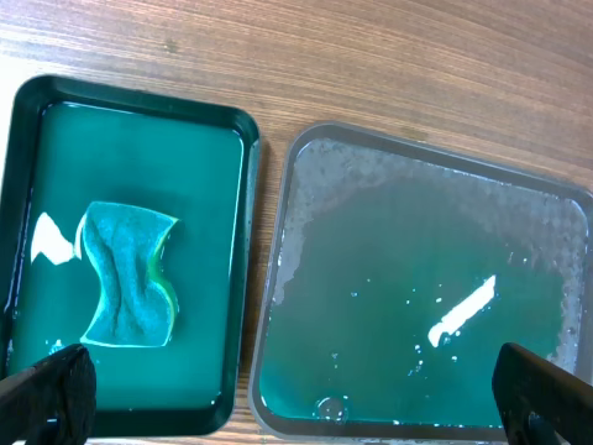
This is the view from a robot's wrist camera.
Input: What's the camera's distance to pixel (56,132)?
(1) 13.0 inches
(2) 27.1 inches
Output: (1)
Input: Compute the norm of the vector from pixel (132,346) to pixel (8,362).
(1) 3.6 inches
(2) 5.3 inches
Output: (1)
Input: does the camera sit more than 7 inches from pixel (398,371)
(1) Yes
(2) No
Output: (1)
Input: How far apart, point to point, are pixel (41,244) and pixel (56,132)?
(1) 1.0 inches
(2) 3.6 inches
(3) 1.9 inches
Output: (2)
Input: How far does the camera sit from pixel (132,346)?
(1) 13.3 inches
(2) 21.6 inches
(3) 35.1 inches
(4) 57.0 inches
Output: (1)
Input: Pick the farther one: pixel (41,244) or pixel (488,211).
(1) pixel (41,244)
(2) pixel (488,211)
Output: (2)
